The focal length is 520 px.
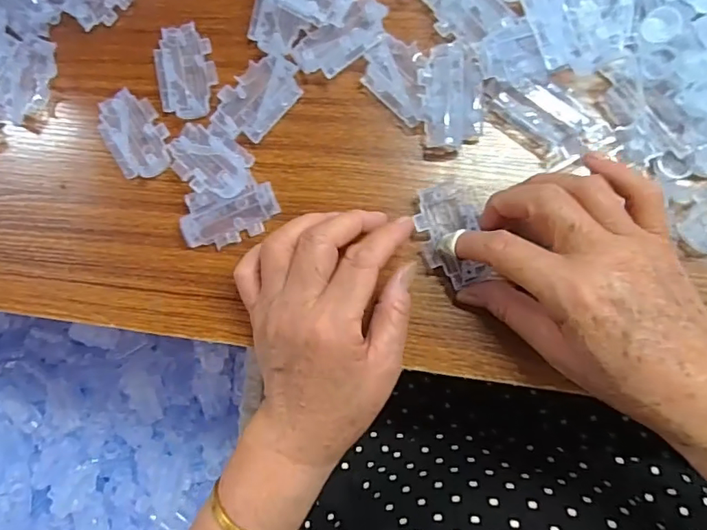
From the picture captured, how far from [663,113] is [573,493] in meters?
0.26

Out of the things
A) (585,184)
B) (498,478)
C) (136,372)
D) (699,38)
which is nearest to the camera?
(585,184)

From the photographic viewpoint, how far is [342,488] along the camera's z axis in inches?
17.16

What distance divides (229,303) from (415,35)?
0.23 m

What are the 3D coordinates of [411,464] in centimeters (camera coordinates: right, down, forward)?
(4.3, 15.9, 43.0)

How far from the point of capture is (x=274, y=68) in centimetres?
36.0

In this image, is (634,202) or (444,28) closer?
(634,202)

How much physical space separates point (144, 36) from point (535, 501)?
44.4 cm

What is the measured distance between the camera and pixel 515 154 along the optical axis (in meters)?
0.36

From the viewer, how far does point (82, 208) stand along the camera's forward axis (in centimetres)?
36.8

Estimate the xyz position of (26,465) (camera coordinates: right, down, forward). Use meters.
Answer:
(-0.448, 0.274, 0.669)

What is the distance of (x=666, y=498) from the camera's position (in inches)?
16.72

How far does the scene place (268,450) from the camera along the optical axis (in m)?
0.31

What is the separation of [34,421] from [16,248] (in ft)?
1.38

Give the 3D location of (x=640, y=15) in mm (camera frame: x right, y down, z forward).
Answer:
(179, -159, 343)

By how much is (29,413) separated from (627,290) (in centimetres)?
73.7

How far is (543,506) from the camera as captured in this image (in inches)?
14.75

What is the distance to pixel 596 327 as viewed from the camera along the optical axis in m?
0.28

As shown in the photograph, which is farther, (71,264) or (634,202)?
(71,264)

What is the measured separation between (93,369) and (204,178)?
0.47 m

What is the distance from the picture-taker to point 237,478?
0.32 metres

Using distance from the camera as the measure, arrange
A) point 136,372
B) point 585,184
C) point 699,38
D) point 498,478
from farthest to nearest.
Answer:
point 136,372
point 498,478
point 699,38
point 585,184

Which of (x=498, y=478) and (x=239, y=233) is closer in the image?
(x=239, y=233)
